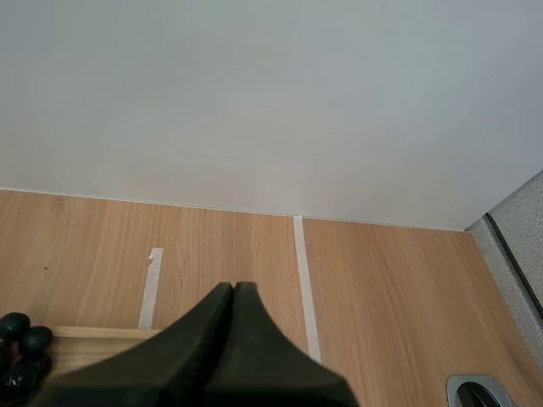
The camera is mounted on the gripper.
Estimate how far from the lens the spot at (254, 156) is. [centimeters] About 33.5 cm
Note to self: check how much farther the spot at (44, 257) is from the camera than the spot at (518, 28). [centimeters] About 8.0 cm
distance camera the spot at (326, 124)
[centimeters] About 30.6 cm
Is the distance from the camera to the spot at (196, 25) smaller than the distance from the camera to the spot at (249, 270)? Yes
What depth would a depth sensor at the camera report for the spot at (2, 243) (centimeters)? About 32.1 cm
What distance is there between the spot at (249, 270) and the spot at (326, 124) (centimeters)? About 17.7 cm
